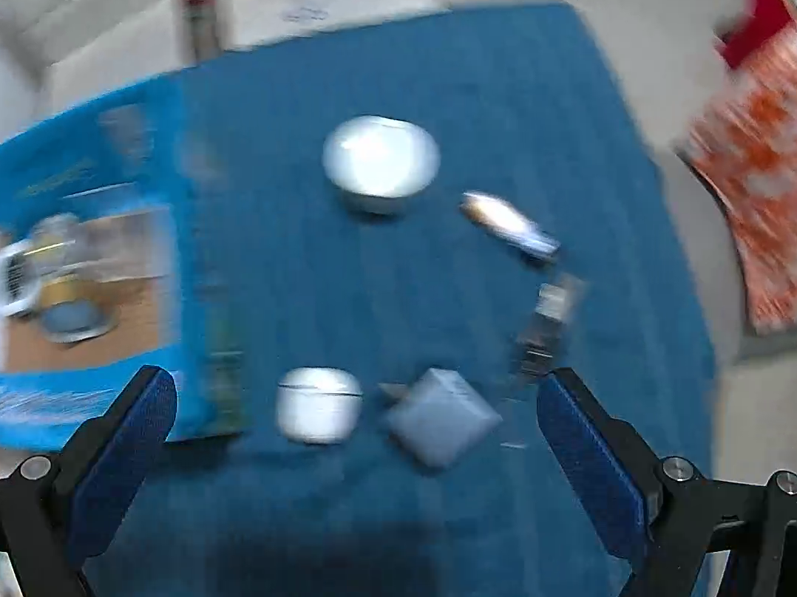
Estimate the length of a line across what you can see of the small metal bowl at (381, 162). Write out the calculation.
Physical size: about 7.8 cm
Edges: (342, 192), (415, 126)
Apparent size = sqrt((415 - 342)^2 + (192 - 126)^2) = 98 px
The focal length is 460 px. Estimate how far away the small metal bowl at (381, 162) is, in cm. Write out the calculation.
Depth = focal length * physical size / apparent size = 460 * 7.8 / 98 = 36.6 cm
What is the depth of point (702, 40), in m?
1.150
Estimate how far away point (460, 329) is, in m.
0.334
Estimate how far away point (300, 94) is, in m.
0.408
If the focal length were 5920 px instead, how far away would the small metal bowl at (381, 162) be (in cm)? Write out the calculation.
Depth = focal length * physical size / apparent size = 5920 * 7.8 / 98 = 471.2 cm
